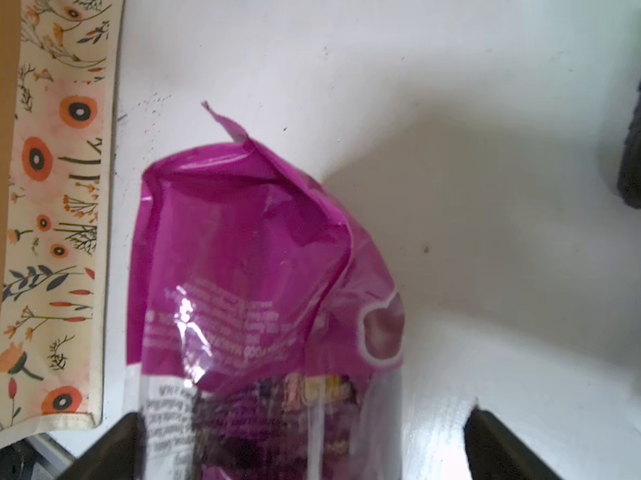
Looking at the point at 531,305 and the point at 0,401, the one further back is the point at 0,401.
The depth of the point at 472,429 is 3.6 in.
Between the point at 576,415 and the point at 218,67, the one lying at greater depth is the point at 218,67.
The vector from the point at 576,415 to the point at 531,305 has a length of 1.9 in.
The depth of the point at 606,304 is 6.6 in.
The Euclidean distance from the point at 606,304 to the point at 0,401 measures 13.9 in.
